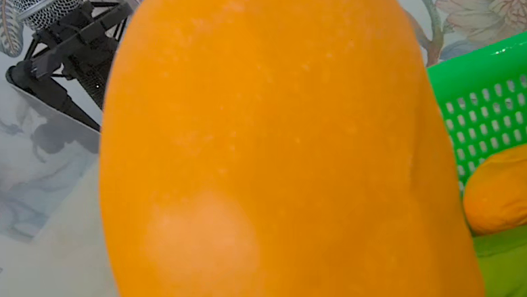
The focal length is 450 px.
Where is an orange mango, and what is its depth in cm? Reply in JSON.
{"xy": [283, 184], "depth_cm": 6.5}
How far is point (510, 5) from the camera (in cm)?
33.9
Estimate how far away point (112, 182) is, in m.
0.071
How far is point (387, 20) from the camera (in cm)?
7.9
